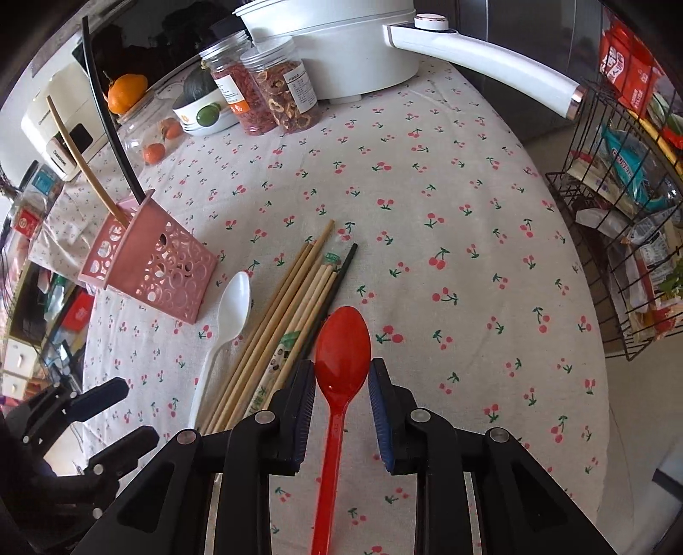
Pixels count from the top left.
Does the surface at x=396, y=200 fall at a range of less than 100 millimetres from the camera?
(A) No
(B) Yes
A
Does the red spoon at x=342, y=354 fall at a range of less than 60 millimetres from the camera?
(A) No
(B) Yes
A
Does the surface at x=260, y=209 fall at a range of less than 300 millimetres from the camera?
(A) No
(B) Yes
B
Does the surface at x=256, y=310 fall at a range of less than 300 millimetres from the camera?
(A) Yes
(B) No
A
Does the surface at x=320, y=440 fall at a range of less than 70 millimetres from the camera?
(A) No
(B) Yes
A
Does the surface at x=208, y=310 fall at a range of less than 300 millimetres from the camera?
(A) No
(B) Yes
B
